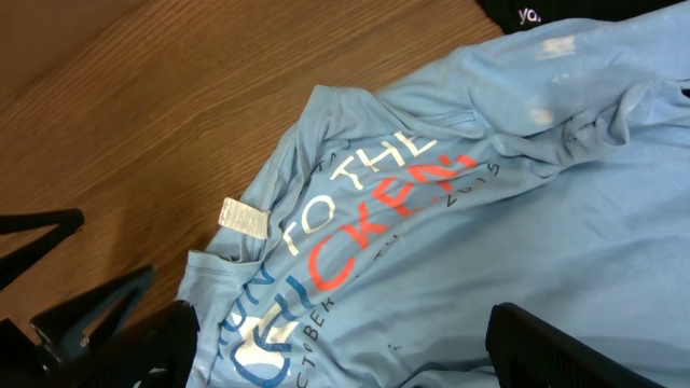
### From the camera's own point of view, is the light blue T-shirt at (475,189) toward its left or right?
Right.

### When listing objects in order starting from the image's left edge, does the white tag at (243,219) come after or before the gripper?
Before.

